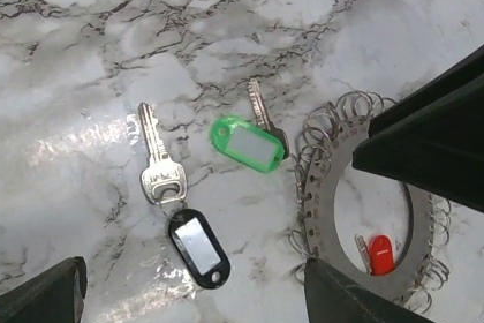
In a selfie-style mirrored version of this photo, is the red-tagged key at <379, 250> on the right side?
no

Which direction of camera yaw, right or left, would bring the stiff silver key at <165, 179> closer to the middle of the image?
left

From the camera's view, which side of the green-tagged key at <239, 139> faces away from the red-tagged key at <379, 250>, right or left, so a sideways reach there won't hit the red-tagged key at <379, 250>?
left

Which way would a fan aimed from the stiff silver key at <165, 179> at the green-tagged key at <239, 139> push the air, left or right as seen by the camera?
right

